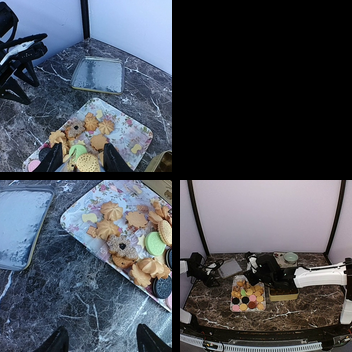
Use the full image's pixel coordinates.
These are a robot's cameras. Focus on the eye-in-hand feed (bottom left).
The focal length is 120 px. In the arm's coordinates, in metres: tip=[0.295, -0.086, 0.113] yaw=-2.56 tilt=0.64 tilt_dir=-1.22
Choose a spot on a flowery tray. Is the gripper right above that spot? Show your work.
Flowery tray: at (69, 217)
Where the gripper would land: (92, 312)
Error right in the image ≈ -0.042 m
Error up in the image ≈ 0.163 m
Image right, in the arm's axes = (cos(yaw), sin(yaw)) = (cos(-2.56), sin(-2.56)) = (-0.836, -0.549)
Image up, in the arm's axes = (-sin(yaw), cos(yaw)) = (0.549, -0.836)
Move = error right × image right + error up × image up = -0.042 × (-0.836, -0.549) + 0.163 × (0.549, -0.836) = (0.125, -0.113) m
Target = tip + move = (0.295, -0.086) + (0.125, -0.113) = (0.420, -0.199) m
Distance to move = √(0.125² + (-0.113)²) = 0.169 m
Lined up (within 0.02 m)? 0.169 ≥ 0.02, so no
